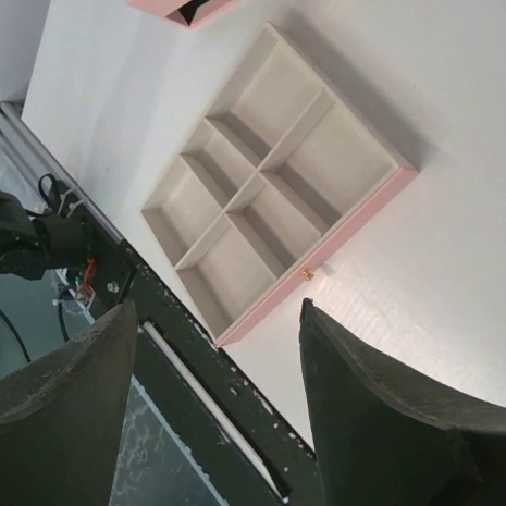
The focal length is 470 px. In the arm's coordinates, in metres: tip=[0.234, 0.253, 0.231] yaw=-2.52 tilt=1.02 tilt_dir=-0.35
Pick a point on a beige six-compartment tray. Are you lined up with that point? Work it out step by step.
Beige six-compartment tray: at (286, 171)
Going straight down, the gripper lands at: (445, 259)
Gap right in the picture ~ -0.126 m
Gap up in the picture ~ 0.064 m
Picture right, in the arm's axes = (cos(yaw), sin(yaw)) = (cos(-2.52), sin(-2.52)) = (-0.813, -0.582)
Picture up, in the arm's axes = (-sin(yaw), cos(yaw)) = (0.582, -0.813)
Move = gap right * picture right + gap up * picture up = -0.126 * (-0.813, -0.582) + 0.064 * (0.582, -0.813) = (0.140, 0.021) m
New position = tip + move = (0.234, 0.253) + (0.140, 0.021) = (0.374, 0.274) m
Length of the move = sqrt(0.140**2 + 0.021**2) = 0.142 m
Lined up (within 0.02 m)? 0.142 >= 0.02, so no
